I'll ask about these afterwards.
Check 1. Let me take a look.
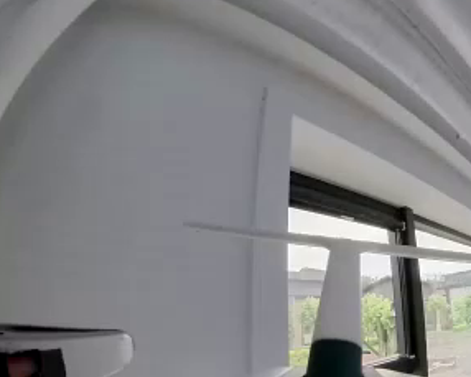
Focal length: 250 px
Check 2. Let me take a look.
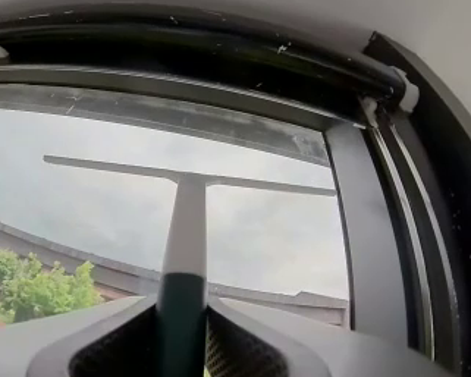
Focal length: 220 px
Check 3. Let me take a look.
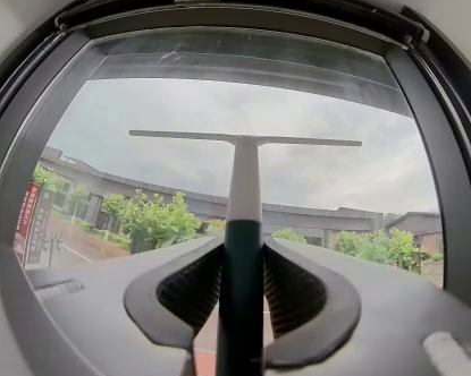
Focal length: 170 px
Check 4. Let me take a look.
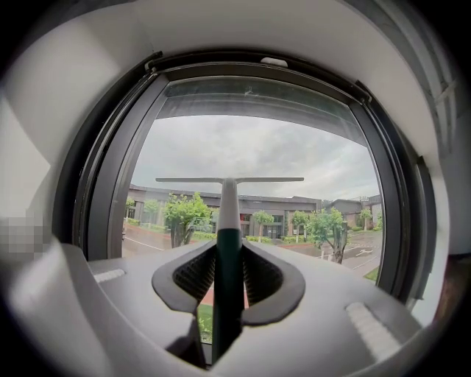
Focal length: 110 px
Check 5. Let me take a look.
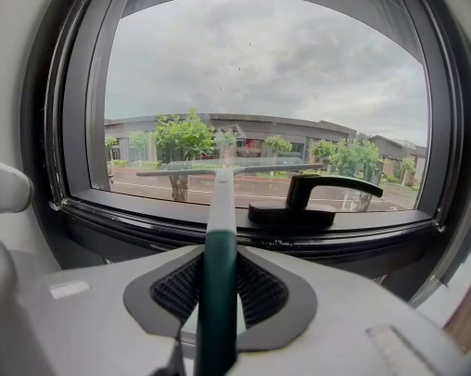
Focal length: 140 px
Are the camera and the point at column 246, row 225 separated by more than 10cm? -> yes
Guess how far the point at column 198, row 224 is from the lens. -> approx. 16.3cm
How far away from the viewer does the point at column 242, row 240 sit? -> approx. 15.7cm
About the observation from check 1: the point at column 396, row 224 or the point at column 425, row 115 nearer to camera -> the point at column 425, row 115
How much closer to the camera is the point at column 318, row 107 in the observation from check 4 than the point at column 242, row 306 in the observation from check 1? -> 23.5cm
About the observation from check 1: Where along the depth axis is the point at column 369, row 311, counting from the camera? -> approx. 97.1cm
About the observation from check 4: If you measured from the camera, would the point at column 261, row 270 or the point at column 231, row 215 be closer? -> the point at column 261, row 270
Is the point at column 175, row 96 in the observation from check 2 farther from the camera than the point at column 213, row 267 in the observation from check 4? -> yes
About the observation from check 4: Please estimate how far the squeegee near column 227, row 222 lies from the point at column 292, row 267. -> approx. 6.5cm
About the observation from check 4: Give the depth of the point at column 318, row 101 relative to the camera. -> approx. 28.9cm
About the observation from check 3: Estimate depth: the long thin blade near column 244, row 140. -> approx. 13.6cm
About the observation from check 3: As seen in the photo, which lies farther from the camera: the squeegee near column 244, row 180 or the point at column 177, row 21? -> the point at column 177, row 21
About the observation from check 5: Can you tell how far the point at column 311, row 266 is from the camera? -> approx. 7.2cm
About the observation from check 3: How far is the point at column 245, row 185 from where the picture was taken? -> approx. 11.5cm
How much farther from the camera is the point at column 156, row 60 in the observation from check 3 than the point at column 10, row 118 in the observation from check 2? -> 6.7cm
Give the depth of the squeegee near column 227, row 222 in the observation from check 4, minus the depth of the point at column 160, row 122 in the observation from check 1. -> -54.6cm
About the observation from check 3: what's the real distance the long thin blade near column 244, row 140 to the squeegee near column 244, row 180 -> approx. 3.9cm
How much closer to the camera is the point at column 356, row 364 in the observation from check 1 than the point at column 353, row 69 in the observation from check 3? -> 15.9cm
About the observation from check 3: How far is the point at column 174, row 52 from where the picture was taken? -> approx. 26.4cm
